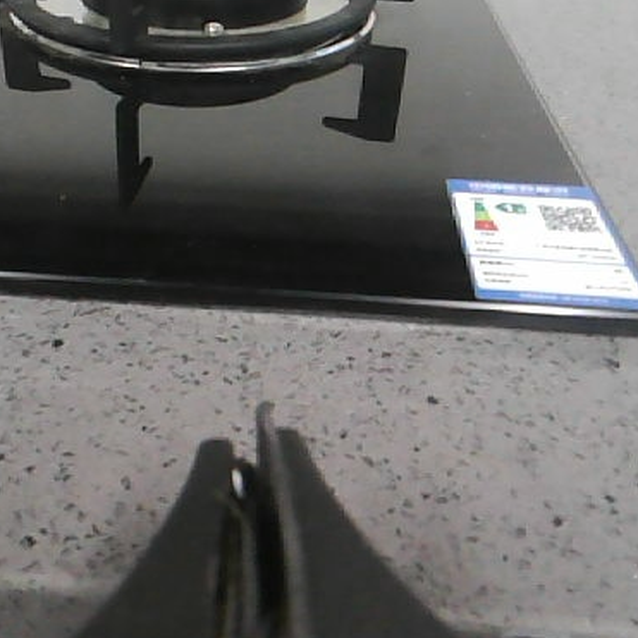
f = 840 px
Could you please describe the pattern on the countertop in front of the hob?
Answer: The countertop is grey with small dark speckles scattered across it.
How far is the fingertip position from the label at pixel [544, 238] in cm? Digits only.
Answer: 16.1
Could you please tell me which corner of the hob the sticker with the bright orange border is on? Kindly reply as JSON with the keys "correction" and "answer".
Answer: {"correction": "The sticker's border is blue, not orange.", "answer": "It is on the near right corner of the hob."}
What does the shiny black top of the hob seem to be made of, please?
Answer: Dark, glossy glass
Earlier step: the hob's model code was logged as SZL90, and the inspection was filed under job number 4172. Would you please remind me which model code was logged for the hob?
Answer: The model code logged for the hob was SZL90.
